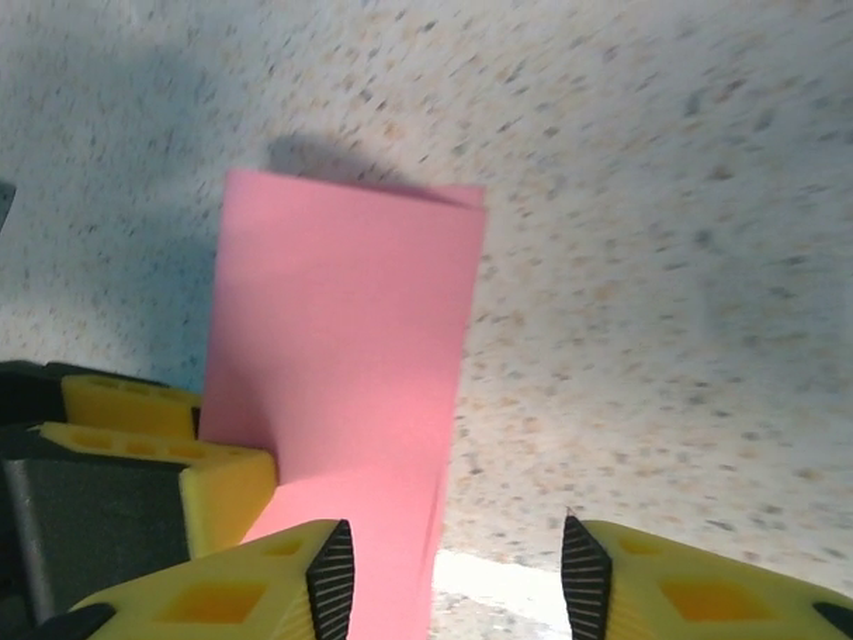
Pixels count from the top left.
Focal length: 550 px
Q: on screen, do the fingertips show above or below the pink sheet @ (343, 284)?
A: below
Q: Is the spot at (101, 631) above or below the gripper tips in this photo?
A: below
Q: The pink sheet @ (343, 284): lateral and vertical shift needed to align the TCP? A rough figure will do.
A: left: 4 cm, up: 1 cm
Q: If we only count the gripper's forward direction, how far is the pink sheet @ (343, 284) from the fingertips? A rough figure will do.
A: ~10 cm
